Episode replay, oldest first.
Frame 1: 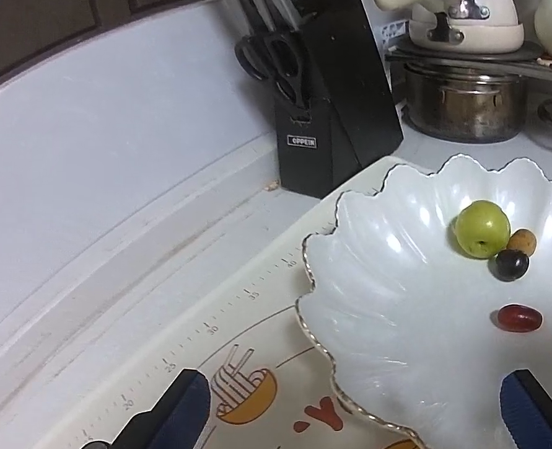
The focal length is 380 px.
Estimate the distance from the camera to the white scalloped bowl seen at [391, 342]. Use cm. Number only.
24.9

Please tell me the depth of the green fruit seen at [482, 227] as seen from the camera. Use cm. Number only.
27.6

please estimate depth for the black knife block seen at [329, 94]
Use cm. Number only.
37.7

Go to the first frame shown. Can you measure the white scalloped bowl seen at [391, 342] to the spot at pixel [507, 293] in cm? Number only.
10.7

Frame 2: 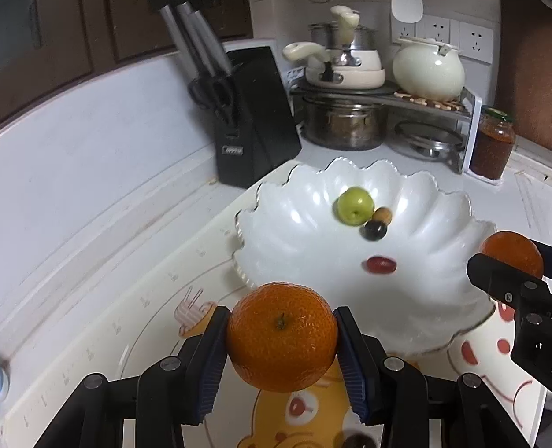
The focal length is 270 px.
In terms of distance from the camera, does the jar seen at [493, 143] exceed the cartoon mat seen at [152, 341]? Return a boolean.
true

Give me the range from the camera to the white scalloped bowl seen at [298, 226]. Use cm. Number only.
34.0

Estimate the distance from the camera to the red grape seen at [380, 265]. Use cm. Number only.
27.7

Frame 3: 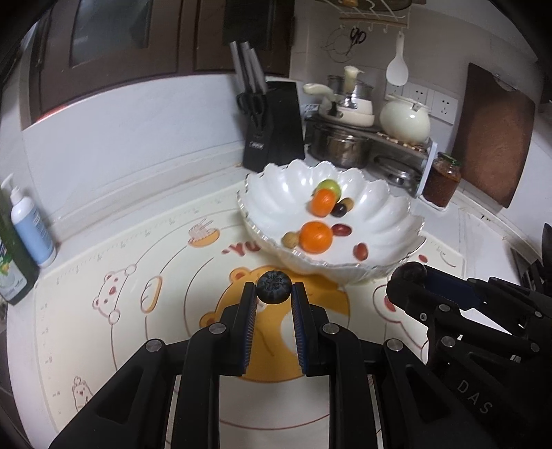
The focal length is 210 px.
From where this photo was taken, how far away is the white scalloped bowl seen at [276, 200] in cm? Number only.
37.2

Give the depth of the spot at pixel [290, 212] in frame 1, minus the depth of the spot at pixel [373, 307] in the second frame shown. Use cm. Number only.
19.1

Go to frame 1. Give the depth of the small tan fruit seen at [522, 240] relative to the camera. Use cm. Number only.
27.0

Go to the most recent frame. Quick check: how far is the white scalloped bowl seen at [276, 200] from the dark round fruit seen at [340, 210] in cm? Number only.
11.3

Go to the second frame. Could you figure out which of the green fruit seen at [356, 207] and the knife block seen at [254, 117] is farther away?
knife block

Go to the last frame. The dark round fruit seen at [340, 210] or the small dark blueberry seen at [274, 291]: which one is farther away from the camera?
dark round fruit

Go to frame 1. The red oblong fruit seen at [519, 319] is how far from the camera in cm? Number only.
22.0

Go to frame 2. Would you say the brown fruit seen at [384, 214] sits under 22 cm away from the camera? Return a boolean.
false

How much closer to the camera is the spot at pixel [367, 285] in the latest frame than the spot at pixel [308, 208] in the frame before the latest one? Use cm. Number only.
9.1

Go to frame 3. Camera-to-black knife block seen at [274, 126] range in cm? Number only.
43.7

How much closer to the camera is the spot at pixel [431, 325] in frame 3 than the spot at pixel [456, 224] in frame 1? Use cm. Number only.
22.0

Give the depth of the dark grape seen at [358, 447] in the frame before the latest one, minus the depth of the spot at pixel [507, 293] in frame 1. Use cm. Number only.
-11.9

